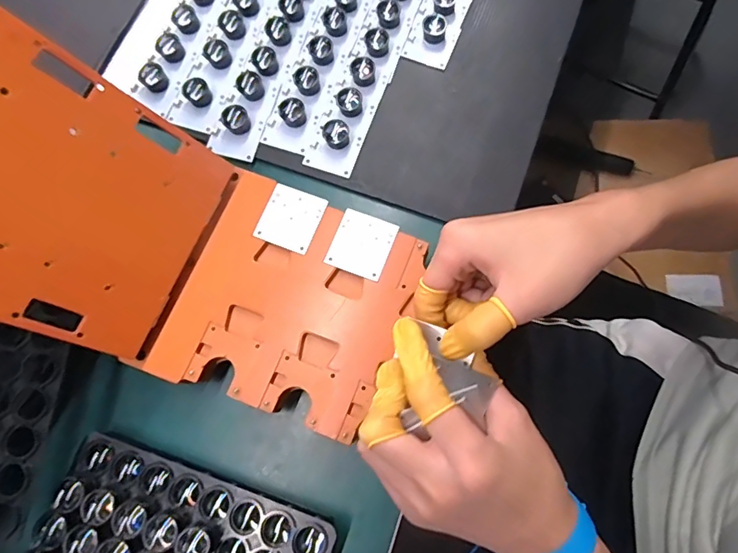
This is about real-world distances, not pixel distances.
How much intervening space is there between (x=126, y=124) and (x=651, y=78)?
1.509 metres

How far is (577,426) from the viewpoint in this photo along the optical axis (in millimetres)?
493

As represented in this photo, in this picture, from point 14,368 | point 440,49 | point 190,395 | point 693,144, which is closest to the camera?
point 14,368

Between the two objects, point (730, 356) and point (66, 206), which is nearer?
point (66, 206)

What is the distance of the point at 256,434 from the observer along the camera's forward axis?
0.376 m

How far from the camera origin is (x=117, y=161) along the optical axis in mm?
331

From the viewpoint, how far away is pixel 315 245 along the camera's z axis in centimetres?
37.3

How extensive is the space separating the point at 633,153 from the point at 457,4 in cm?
67.9

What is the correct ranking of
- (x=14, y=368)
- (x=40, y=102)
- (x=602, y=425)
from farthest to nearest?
(x=602, y=425) → (x=14, y=368) → (x=40, y=102)

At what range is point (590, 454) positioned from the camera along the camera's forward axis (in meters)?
0.482

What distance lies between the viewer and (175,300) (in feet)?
1.218

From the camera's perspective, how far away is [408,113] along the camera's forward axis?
0.435 metres

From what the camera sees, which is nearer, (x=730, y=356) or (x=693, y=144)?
(x=730, y=356)

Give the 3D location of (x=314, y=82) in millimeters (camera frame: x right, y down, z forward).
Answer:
(-48, -175, 436)

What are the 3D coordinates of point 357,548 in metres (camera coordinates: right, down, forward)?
(-0.008, 0.201, 0.353)

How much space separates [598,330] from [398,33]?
0.407 m

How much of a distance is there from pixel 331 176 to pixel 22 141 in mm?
210

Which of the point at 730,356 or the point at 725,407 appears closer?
the point at 725,407

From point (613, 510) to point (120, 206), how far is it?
0.514 meters

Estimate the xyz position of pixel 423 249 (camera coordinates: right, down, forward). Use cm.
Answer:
(4.3, -2.1, 36.6)

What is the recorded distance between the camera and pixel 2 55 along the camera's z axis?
286 mm

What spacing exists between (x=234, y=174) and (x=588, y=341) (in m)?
0.427

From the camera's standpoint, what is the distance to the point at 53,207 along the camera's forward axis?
312 mm
